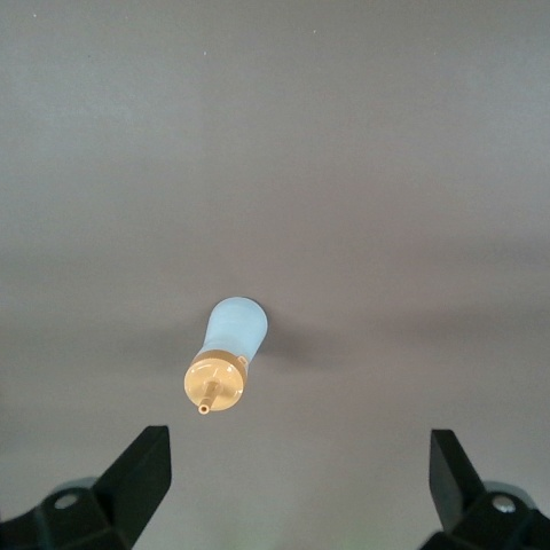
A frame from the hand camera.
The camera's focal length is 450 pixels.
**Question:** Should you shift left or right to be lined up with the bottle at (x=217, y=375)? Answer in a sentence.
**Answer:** In the photo, the bottle at (x=217, y=375) is found to the left of the gripper.

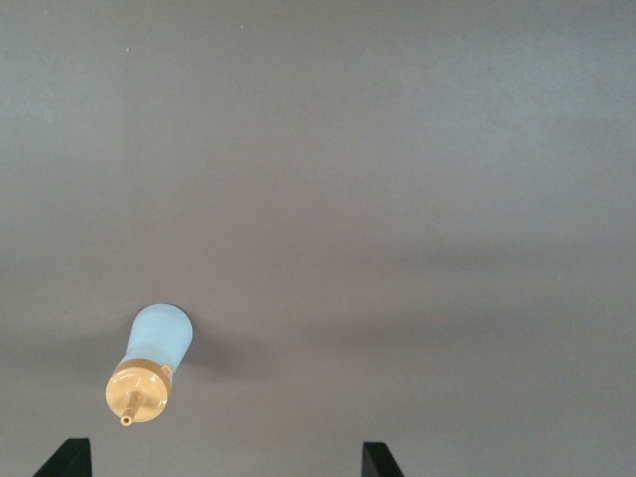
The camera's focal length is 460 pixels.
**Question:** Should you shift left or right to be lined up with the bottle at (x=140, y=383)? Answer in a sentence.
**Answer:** In the photo, the bottle at (x=140, y=383) is found to the left of the gripper.

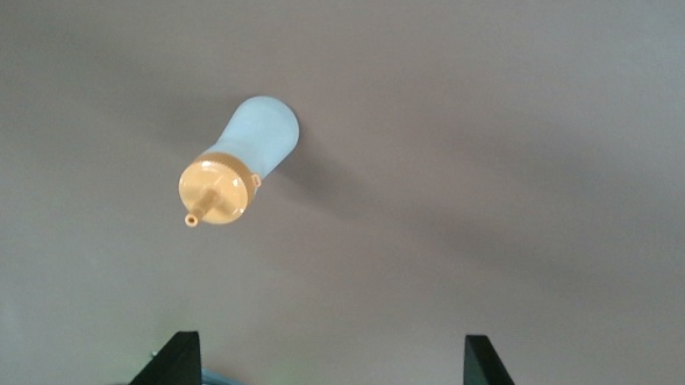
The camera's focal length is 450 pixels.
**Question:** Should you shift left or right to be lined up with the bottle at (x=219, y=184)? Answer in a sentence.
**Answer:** In the photo, the bottle at (x=219, y=184) is found to the left of the gripper.

